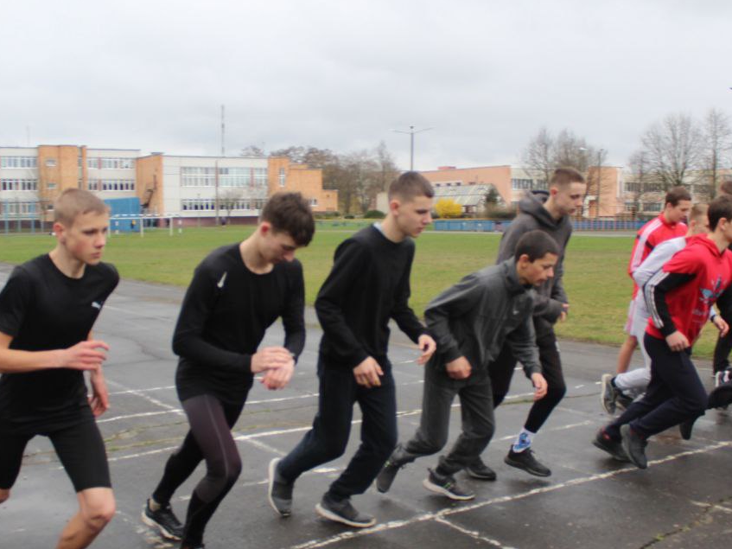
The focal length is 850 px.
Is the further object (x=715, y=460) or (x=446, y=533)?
(x=715, y=460)

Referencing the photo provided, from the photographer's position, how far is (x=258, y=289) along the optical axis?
416 cm

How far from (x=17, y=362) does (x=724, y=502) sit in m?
4.20

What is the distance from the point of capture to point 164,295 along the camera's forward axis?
2072cm

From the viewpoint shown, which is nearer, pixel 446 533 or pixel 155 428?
pixel 446 533

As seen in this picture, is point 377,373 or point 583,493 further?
point 583,493

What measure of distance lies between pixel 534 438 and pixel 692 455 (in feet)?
3.90

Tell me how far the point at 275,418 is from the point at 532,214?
308 centimetres

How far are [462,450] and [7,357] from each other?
114 inches

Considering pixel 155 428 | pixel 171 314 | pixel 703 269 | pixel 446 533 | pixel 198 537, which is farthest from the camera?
pixel 171 314

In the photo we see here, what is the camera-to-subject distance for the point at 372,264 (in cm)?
452

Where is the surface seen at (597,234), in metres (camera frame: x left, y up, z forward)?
(-18.13, 3.10, 66.51)

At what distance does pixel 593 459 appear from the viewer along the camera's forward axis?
20.6 ft

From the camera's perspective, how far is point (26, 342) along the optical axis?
3767mm

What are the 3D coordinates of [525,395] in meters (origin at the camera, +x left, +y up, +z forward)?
(-1.62, -1.22, 8.55)

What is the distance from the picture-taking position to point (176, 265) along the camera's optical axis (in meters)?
31.5

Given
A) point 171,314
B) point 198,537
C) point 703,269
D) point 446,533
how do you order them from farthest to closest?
point 171,314
point 703,269
point 446,533
point 198,537

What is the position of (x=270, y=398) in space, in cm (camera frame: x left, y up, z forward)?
(96, -124, 850)

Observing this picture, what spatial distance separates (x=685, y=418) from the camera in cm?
591

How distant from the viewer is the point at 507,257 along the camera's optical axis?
19.1 feet

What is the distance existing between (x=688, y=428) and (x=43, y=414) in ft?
16.1

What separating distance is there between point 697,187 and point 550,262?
2638 inches

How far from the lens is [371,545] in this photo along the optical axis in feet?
15.1
